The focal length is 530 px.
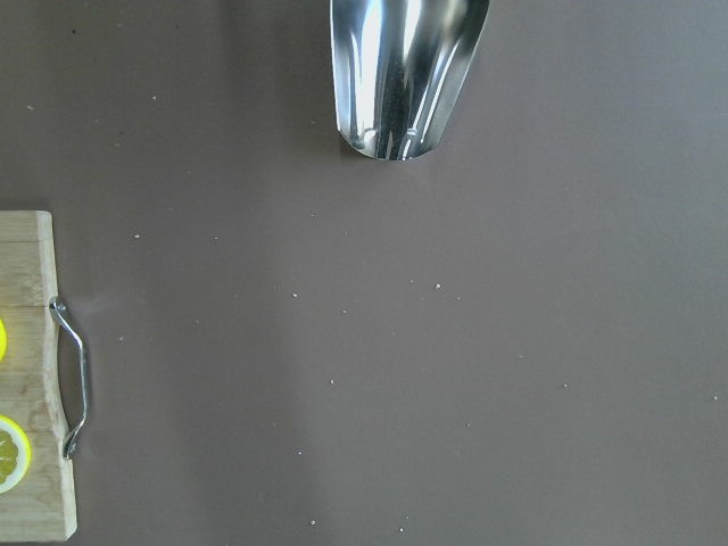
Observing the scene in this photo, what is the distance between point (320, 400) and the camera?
388mm

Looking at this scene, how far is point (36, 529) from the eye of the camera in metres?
0.379

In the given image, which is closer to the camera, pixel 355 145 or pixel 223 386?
pixel 355 145

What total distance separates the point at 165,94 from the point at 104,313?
160 millimetres

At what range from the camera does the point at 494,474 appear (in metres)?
0.397

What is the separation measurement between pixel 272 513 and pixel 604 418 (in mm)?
260

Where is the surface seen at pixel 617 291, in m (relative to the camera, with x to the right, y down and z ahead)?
(0.183, 0.015, 0.382)

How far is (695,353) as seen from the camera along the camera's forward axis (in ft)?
1.273

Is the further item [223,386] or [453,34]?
[223,386]

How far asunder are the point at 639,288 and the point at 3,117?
464mm

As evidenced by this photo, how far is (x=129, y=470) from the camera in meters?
0.392

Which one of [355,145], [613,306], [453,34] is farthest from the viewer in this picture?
[613,306]

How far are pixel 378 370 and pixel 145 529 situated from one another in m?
0.215

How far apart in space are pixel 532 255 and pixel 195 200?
243mm

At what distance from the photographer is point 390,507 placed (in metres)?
0.398

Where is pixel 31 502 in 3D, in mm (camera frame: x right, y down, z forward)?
(-241, 166, 377)

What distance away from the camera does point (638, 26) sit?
1.183ft

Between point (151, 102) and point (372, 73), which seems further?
point (151, 102)

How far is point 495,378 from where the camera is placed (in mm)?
388

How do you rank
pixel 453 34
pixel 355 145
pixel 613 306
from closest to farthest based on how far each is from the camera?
pixel 453 34 → pixel 355 145 → pixel 613 306

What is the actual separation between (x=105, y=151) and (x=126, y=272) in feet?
0.279

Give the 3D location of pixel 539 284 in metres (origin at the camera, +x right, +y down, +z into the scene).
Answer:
(0.126, 0.010, 0.380)

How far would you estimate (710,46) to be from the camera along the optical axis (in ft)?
1.190
